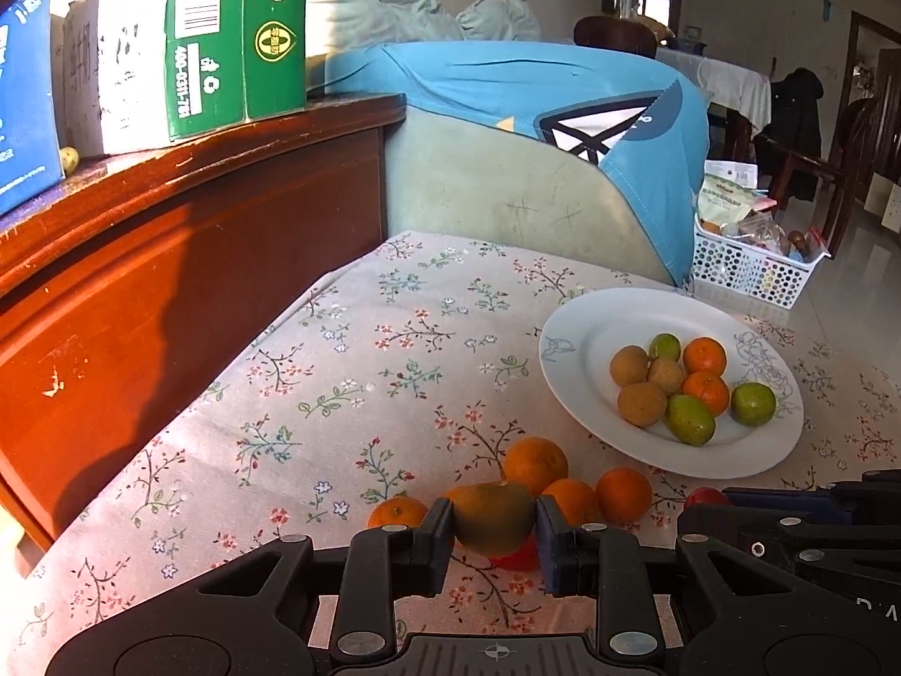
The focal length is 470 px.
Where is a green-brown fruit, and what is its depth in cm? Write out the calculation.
Location: (495, 505)
Edges: (488, 482), (499, 556)
Apparent size = sqrt((499 - 488)**2 + (556 - 482)**2) = 75 px
Real size ~ 2.5 cm
Depth = focal length * real size / apparent size = 470 * 2.5 / 75 = 15.7 cm
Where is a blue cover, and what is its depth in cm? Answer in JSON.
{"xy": [529, 91], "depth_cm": 35.8}
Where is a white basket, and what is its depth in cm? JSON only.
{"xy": [747, 265], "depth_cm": 113.0}
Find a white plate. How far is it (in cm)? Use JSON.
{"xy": [585, 365], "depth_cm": 32.2}
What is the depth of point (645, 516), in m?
0.238
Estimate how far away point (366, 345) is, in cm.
33.7
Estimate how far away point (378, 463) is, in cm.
25.6
